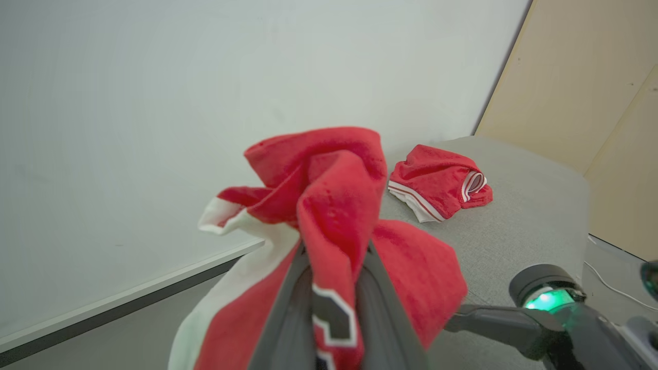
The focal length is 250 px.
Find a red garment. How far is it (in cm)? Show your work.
Location: (437, 181)
Endpoints: (414, 212), (468, 158)
Size in the image = √((468 - 414)² + (212 - 158)²) = 76 px
Actual size ≈ 13.6 cm
Depth = focal length × actual size / size in the image = 250 × 13.6 / 76 = 44.7 cm
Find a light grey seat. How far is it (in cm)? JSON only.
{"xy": [517, 233], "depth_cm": 45.2}
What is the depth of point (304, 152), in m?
0.097
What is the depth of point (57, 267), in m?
0.415
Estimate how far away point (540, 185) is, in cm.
61.4
